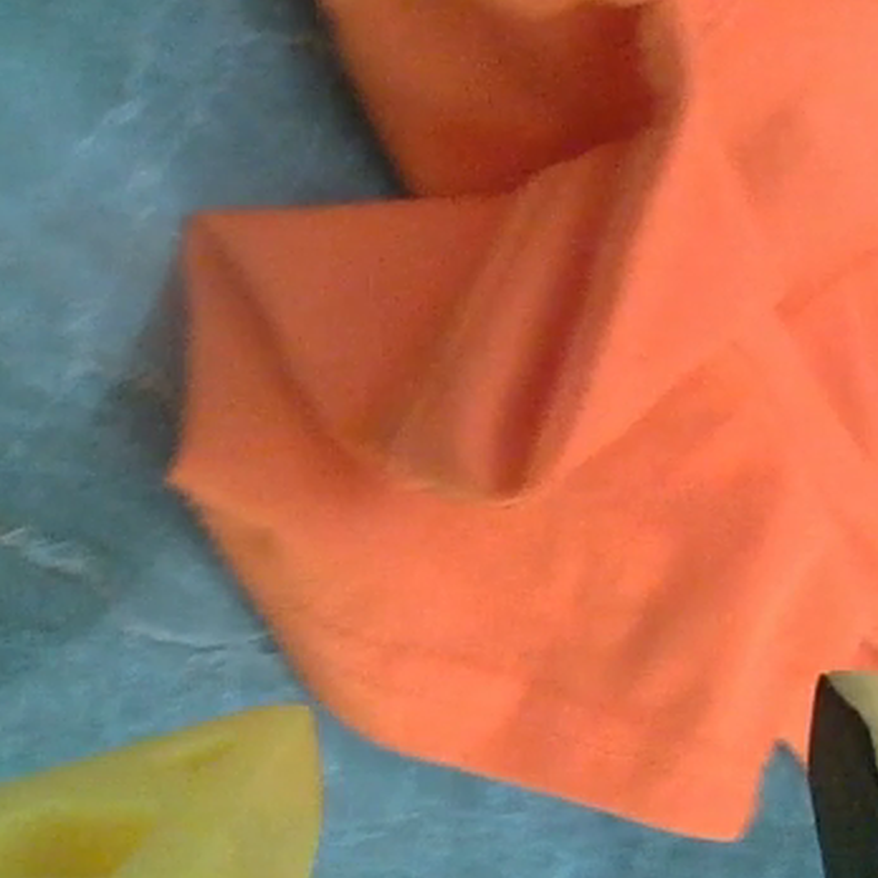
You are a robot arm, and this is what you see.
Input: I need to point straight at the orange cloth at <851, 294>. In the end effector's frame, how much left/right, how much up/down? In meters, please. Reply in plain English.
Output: The in-plane displacement from the gripper axis to the orange cloth at <851, 294> amounts to 0.071 m to the right and 0.020 m down.
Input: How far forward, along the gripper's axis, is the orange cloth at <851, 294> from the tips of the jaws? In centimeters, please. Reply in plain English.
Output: Ignoring sideways offset, the orange cloth at <851, 294> is ahead of the fingertips along the approach axis by 15.9 cm.
